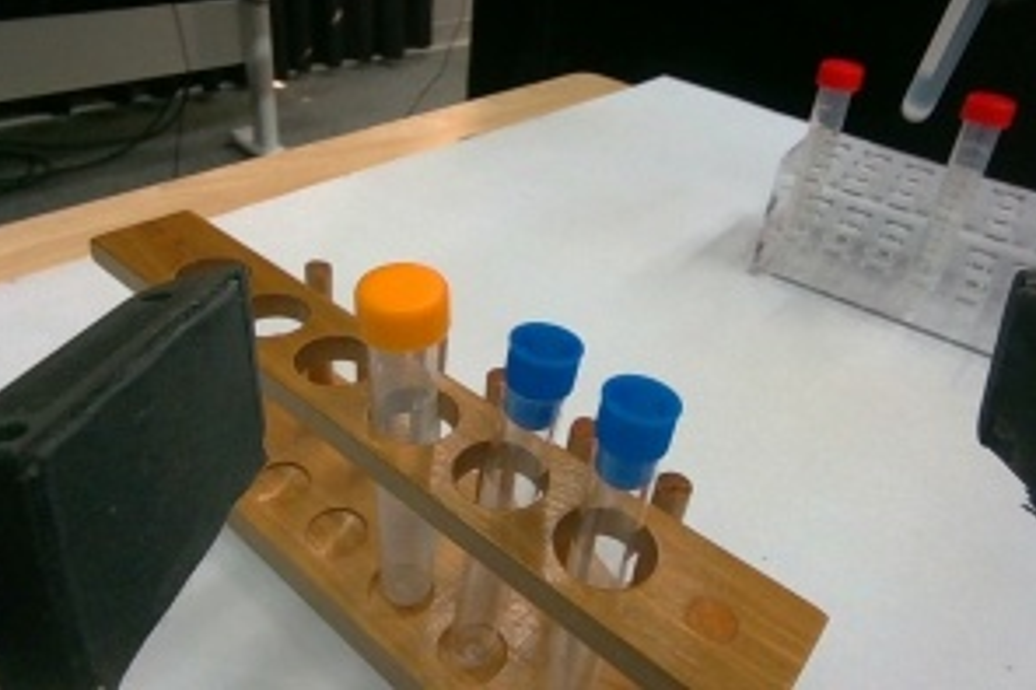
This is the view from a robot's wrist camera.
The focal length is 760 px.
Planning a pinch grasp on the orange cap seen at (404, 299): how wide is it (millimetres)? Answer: 20 millimetres
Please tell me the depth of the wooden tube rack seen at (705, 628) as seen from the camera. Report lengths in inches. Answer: 5.9 inches
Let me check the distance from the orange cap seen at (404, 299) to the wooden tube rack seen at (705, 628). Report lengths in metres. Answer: 0.092 metres
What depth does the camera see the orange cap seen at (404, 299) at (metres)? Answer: 0.166 metres
